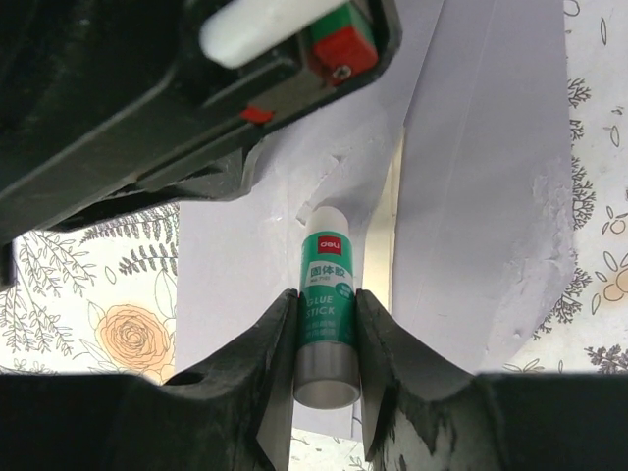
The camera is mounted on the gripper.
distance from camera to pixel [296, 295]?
139mm
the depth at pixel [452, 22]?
148mm
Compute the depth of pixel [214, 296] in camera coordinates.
202mm
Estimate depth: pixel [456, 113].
158mm
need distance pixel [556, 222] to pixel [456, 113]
60mm
